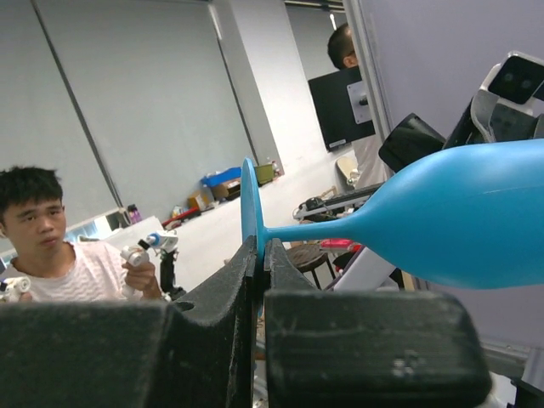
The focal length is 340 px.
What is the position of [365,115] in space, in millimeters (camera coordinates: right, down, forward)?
(255, -254, 980)

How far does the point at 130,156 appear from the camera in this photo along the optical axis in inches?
100.58

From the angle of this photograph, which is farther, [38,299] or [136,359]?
[38,299]

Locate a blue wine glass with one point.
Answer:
(476, 217)

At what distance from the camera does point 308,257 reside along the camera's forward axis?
6.296 feet

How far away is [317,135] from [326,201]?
2.778 metres

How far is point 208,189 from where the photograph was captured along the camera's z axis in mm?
2992

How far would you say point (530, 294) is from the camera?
70.2cm

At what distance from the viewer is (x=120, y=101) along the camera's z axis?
2531 mm

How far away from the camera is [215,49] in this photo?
320.1 centimetres

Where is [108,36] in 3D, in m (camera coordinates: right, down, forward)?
(-1.288, -1.253, 2.504)

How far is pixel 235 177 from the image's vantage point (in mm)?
3052

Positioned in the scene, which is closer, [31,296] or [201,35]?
[31,296]

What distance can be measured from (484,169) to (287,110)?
3419 mm

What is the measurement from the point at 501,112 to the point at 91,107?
2.652 m

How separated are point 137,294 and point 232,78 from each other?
8.921ft

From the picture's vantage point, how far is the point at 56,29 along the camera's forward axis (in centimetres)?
227.1

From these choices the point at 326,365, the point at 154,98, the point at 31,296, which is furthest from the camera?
the point at 154,98
